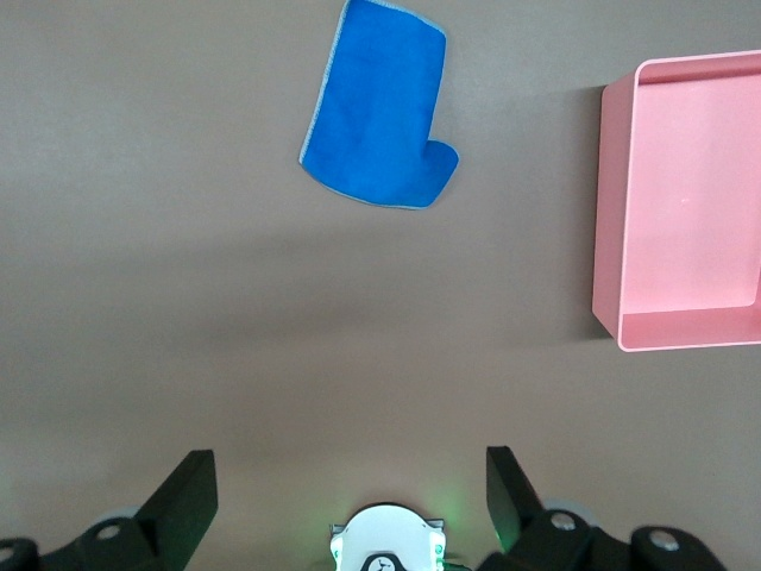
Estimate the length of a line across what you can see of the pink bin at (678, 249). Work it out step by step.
True span ≈ 32.5 cm
Edges: (677, 58), (677, 347)
Span in pixels = 347 - 58 = 289 px
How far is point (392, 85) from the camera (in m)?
0.57
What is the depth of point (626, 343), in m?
0.56
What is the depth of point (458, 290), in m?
0.64
